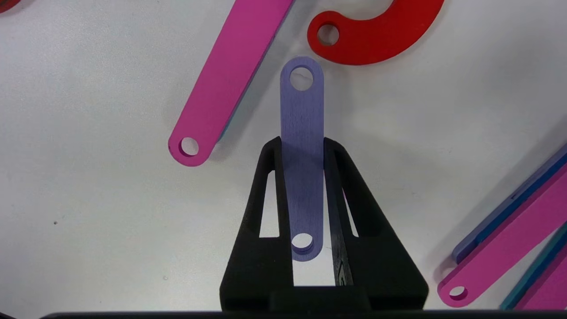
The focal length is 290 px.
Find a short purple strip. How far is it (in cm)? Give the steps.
Location: (301, 155)
Edges: (301, 56), (303, 261)
Size in pixels = sqrt((303 - 301)**2 + (261 - 56)**2) = 205 px
Real size ~ 8.8 cm
Distance = focal length * real size / size in pixels = 290 * 8.8 / 205 = 12.4 cm
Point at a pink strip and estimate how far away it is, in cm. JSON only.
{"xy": [226, 80], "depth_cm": 12.5}
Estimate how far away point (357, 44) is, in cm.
12.1
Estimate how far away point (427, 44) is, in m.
0.127
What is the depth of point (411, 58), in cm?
12.9
